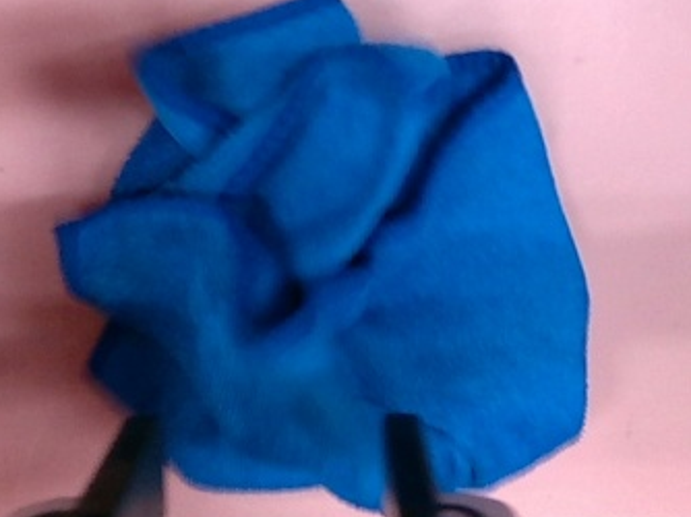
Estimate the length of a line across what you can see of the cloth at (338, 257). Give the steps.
Actual size ≈ 12.9 cm
Opposite edges: (107, 329), (556, 191)
Apparent size = sqrt((556 - 107)^2 + (329 - 191)^2) = 470 px
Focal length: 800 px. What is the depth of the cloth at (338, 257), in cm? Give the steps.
Depth = focal length * actual size / apparent size = 800 * 12.9 / 470 = 22.0 cm
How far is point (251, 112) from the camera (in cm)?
20.5
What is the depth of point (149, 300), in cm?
20.6
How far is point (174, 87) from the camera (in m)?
0.201
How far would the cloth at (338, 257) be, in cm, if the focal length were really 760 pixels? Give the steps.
Depth = focal length * actual size / apparent size = 760 * 12.9 / 470 = 20.9 cm
